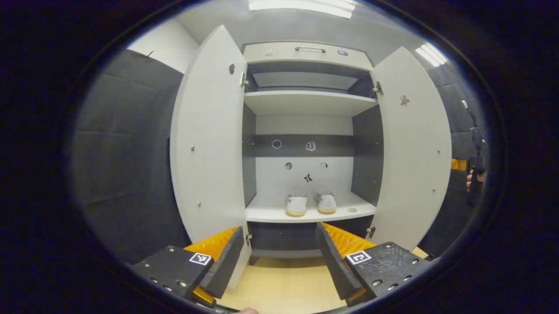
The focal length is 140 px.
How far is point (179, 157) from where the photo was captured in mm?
166

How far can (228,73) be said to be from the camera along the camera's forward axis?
289 millimetres

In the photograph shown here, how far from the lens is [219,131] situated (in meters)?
0.296

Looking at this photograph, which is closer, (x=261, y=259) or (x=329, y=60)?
(x=329, y=60)

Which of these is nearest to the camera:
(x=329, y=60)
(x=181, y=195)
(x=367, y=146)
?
(x=181, y=195)

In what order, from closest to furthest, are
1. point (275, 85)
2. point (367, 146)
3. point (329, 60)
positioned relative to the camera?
point (329, 60) < point (367, 146) < point (275, 85)

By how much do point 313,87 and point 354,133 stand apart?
372 millimetres

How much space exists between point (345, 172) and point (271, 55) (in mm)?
749

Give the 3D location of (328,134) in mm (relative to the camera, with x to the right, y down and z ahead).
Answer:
(266, -149, 713)

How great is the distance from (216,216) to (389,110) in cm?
62.1

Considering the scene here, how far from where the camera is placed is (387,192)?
0.370 meters

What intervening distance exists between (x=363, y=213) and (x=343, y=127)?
1.705 feet

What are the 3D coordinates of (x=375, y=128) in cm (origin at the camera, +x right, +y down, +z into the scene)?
(39.8, -14.2, 46.2)

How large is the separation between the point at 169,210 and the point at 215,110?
97.4 centimetres

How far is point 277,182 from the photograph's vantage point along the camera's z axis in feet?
2.436

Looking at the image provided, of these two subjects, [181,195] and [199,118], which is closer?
[181,195]

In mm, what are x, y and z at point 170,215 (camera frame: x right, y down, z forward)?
(-799, 478, 715)

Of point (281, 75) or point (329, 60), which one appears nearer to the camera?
point (329, 60)

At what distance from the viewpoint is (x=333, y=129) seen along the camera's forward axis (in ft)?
2.326

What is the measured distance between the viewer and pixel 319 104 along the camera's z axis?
51.7 centimetres

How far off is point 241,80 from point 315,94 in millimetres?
261

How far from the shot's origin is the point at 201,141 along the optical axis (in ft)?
0.735

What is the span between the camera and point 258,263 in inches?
20.22
